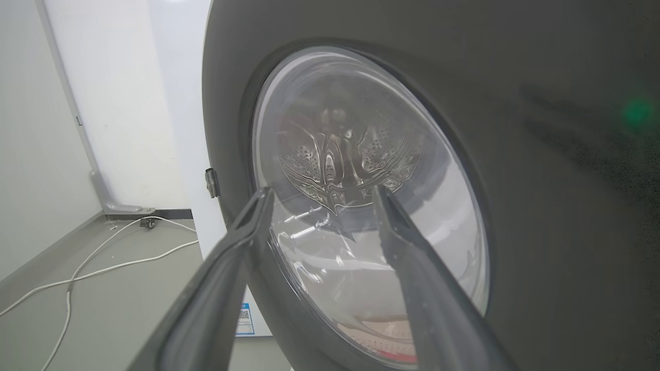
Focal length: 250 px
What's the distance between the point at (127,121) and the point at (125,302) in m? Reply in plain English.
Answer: roughly 0.644 m
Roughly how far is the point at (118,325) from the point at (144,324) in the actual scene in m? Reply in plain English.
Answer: Somewhere around 0.073 m.
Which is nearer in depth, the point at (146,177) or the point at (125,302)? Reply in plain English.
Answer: That's the point at (125,302).
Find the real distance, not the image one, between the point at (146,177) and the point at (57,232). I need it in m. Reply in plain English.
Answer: They're about 0.344 m apart.
